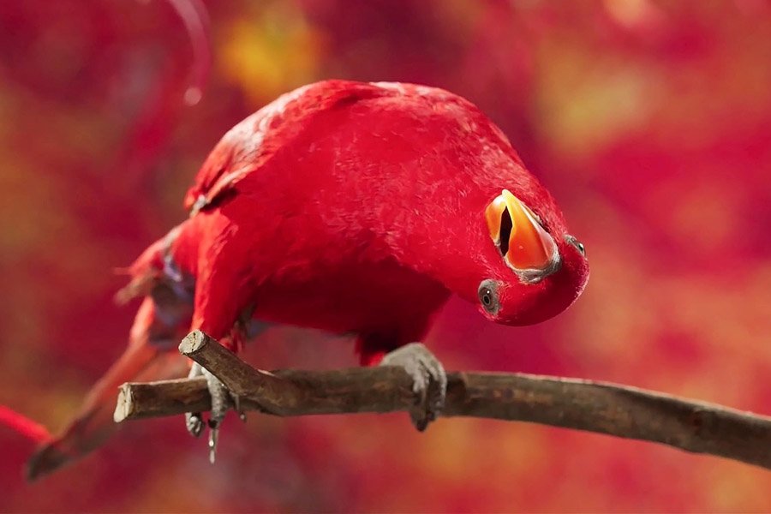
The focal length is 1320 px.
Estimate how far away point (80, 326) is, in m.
0.805
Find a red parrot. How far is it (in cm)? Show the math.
Pixel: (346, 239)
Opposite edges: (33, 457), (534, 179)
Size in pixels = √((534 − 33)² + (457 − 179)²) = 573 px
Real size ≈ 24.0 cm
Distance from the camera = focal length × real size ÷ size in pixels = 1320 × 24.0 ÷ 573 = 55.3 cm
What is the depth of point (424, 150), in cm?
52.6
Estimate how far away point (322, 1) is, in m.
0.803
